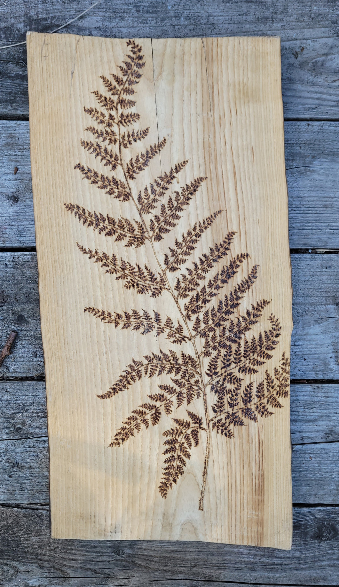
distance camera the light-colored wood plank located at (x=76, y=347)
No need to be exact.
443 millimetres

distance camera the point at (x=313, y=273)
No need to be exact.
498 millimetres

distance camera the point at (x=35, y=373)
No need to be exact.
503 millimetres

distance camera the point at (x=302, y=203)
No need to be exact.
494 millimetres

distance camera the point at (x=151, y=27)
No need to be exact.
475 millimetres

